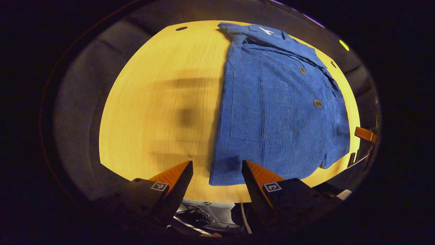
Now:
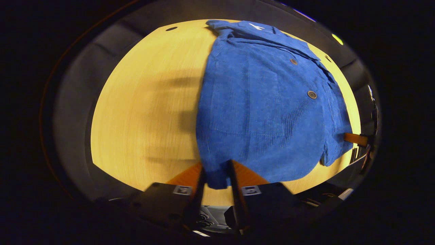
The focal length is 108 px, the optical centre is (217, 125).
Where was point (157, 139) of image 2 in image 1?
[171, 141]
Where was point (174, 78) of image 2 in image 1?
[188, 81]
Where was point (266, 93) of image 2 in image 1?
[276, 101]
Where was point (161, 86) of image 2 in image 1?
[175, 89]
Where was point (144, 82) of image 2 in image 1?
[156, 83]
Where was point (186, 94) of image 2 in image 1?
[201, 98]
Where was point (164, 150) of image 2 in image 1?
[178, 152]
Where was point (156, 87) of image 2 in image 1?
[169, 89]
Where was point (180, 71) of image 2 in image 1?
[194, 75]
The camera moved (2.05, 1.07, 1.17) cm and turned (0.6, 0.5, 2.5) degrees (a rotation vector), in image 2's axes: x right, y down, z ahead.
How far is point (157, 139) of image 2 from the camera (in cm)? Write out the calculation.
In image 1: (171, 141)
Lens distortion: too large to triangulate
Depth by eye ≈ 15.6 cm
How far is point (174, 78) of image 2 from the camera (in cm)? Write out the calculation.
In image 1: (188, 81)
Lens distortion: too large to triangulate
Depth by eye ≈ 17.8 cm
